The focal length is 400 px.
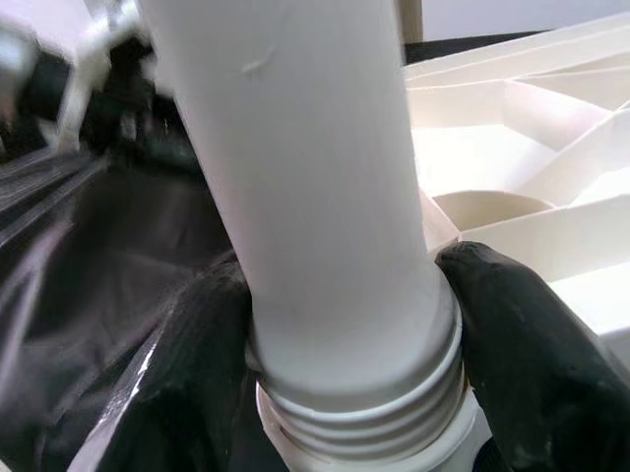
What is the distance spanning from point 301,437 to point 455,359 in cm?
3.4

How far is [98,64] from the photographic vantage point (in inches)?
8.16

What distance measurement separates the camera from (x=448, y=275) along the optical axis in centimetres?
8.3

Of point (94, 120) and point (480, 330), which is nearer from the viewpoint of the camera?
point (480, 330)

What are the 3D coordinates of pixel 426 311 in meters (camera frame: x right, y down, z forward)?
(0.020, 0.015, 0.072)

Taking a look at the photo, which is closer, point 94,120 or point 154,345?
point 154,345

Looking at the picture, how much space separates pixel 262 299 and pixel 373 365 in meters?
0.023

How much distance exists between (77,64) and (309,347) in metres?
0.214

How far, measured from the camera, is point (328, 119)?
0.183 ft

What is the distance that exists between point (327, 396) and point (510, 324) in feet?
0.111

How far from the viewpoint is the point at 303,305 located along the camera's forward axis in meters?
0.069

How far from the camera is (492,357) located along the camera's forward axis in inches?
2.65

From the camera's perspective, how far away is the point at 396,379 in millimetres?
70

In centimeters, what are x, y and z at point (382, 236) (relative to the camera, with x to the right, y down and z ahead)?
(1.1, 0.1, 6.4)

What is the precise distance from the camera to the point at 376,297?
6.8 centimetres

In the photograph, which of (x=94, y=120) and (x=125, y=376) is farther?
(x=94, y=120)

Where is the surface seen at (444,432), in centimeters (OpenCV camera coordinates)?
(2.5, 4.0, 7.8)

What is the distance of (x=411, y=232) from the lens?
6.8cm

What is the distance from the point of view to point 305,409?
0.075 meters

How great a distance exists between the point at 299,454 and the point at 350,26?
0.262 feet

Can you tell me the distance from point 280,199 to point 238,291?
0.025 meters
